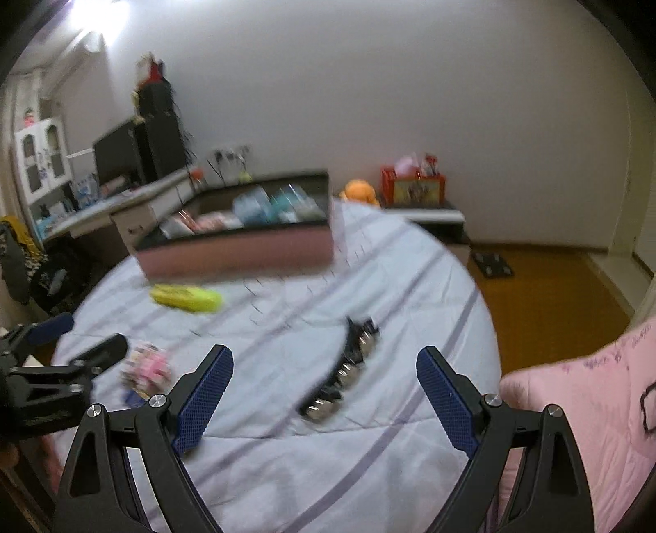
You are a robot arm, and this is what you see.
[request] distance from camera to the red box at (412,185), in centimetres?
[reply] 116 centimetres, roughly.
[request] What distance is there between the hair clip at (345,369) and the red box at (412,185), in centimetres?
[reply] I get 122 centimetres.
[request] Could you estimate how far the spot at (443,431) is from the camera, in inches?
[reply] 5 inches or so.
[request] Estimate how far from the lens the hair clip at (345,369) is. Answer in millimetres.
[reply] Close to 166 millimetres.
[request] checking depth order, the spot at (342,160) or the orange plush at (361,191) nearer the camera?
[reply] Should be the orange plush at (361,191).
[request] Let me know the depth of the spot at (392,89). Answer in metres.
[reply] It's roughly 1.04 metres from the lens.
